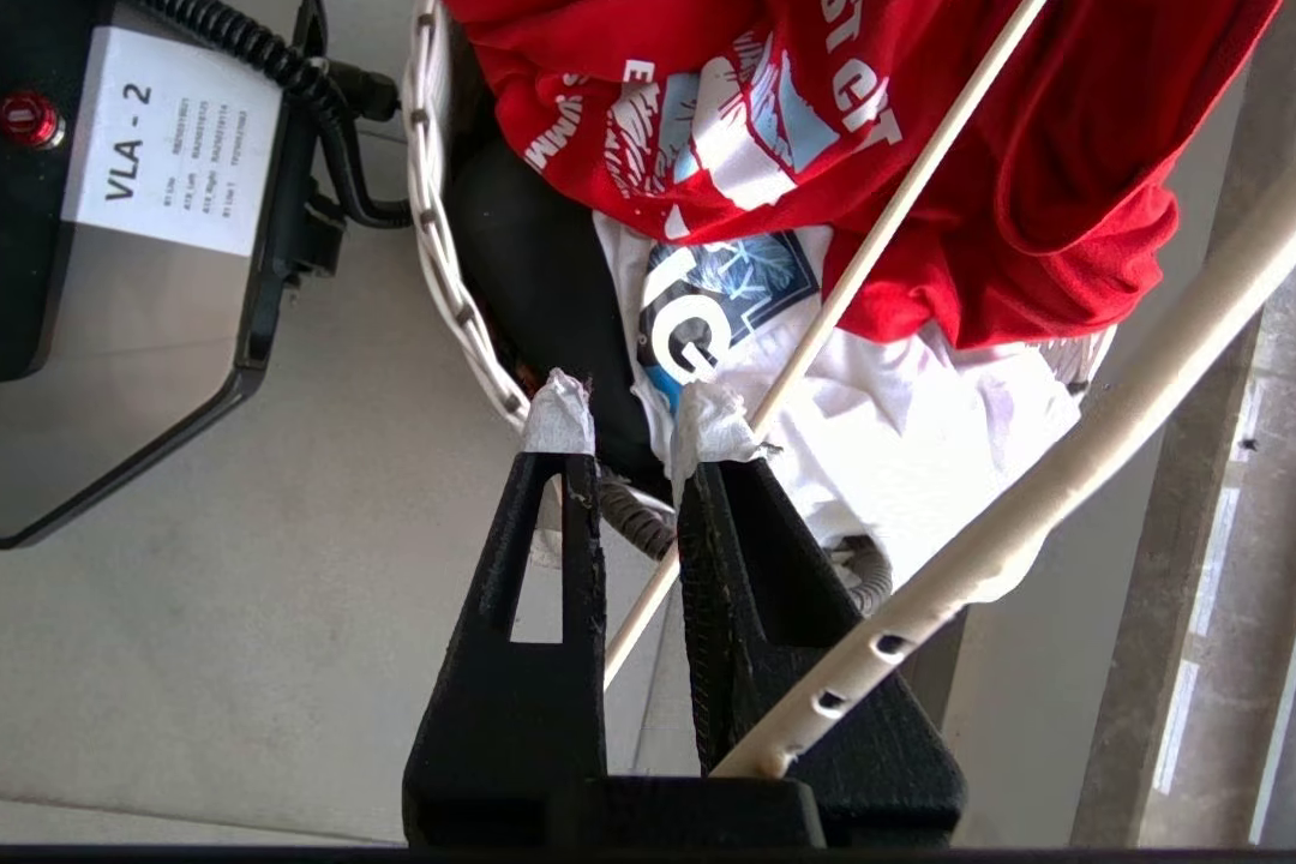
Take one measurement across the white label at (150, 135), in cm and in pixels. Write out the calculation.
Physical size ≈ 9.9 cm
Opposite edges: (78, 121), (269, 160)
Size in the image = √((269 − 78)² + (160 − 121)²) = 195 px
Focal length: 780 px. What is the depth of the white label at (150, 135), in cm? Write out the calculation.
Distance = focal length × physical size / size in the image = 780 × 9.9 / 195 = 39.6 cm
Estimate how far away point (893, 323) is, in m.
0.339
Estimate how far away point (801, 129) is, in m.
0.310
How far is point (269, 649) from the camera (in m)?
0.677
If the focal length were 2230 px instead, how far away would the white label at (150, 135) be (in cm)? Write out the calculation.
Distance = focal length × physical size / size in the image = 2230 × 9.9 / 195 = 113.2 cm
